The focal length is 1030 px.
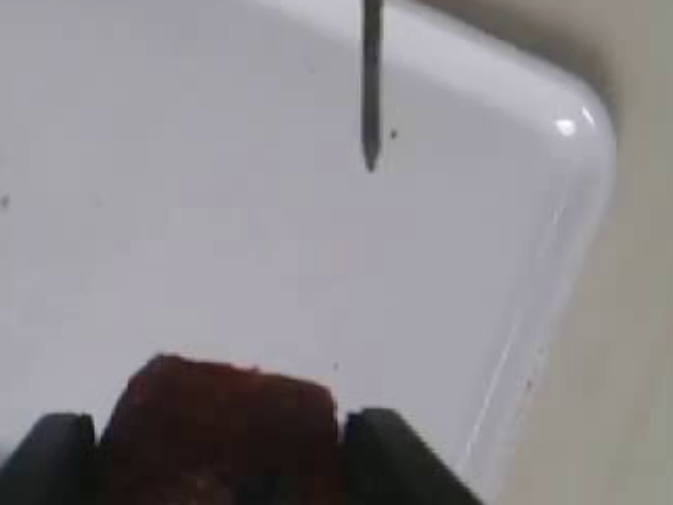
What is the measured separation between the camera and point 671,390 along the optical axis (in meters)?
0.396

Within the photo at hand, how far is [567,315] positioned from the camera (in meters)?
0.377

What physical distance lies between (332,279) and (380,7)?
89 millimetres

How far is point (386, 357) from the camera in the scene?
35.2cm

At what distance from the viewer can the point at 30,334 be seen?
0.307m

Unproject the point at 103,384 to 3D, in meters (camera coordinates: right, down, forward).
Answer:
(-0.072, 0.041, 0.318)

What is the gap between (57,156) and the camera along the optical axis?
0.994ft

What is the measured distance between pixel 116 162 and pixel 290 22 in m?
0.071

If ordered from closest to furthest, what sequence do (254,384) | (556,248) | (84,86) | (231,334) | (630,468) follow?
(254,384) < (84,86) < (231,334) < (556,248) < (630,468)

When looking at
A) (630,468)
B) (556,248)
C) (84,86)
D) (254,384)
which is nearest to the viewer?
(254,384)

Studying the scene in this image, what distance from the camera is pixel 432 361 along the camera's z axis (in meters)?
0.358

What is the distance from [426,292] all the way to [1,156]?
0.482ft

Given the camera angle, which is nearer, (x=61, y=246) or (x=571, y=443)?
(x=61, y=246)

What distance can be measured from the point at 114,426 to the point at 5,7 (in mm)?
214

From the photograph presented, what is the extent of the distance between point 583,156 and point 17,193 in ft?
0.624

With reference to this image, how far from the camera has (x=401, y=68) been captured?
33.9cm

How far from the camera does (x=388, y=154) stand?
0.342 m

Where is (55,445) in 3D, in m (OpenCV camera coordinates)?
(-0.028, 0.020, 0.103)

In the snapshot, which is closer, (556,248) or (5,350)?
(5,350)

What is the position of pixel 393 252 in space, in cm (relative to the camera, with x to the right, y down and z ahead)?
(1.8, 0.0, 34.7)

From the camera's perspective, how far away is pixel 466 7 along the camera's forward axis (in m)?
0.346

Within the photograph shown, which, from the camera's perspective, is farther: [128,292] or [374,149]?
[374,149]

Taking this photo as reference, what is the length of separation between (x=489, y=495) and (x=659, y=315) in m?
0.090
